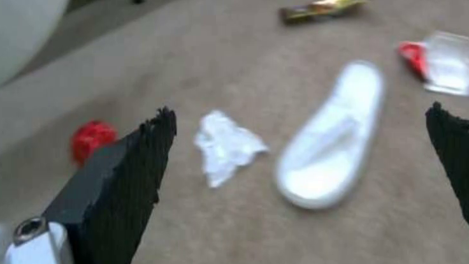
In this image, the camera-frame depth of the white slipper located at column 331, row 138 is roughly 45.8 centimetres.
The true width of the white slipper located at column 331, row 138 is 9.7 centimetres.
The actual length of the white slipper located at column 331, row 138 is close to 24.8 centimetres.
